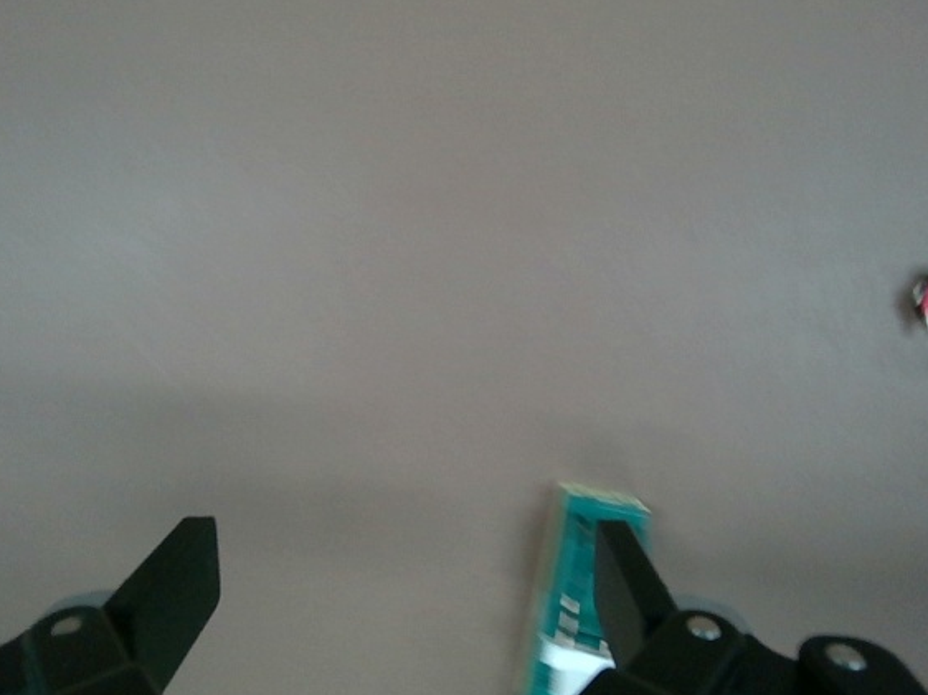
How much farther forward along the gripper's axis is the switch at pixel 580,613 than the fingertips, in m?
0.154
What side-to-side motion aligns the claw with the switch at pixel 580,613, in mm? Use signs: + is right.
79
